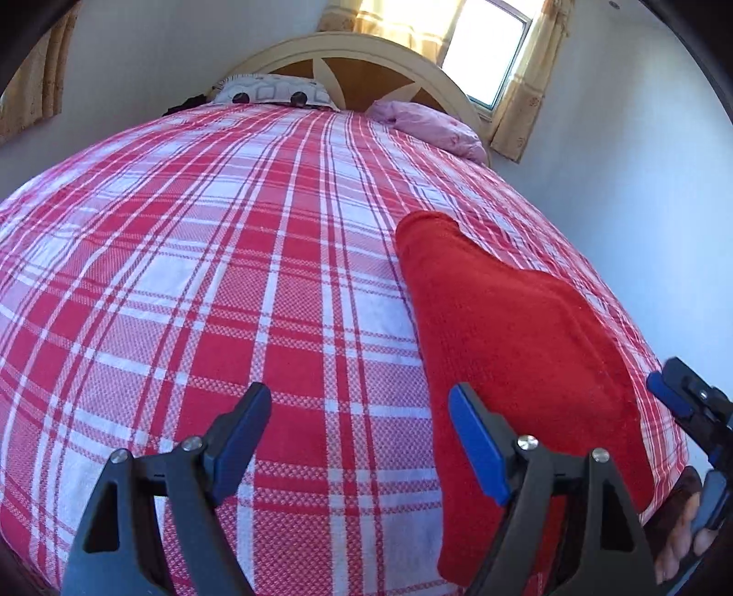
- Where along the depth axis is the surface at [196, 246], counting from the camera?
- About 202 millimetres
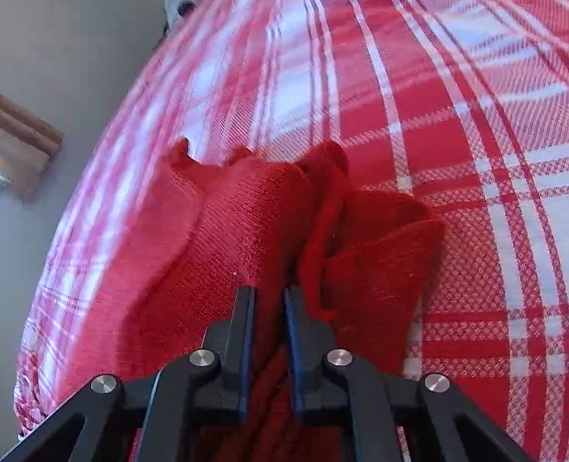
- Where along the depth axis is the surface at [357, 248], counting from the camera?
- About 130 millimetres
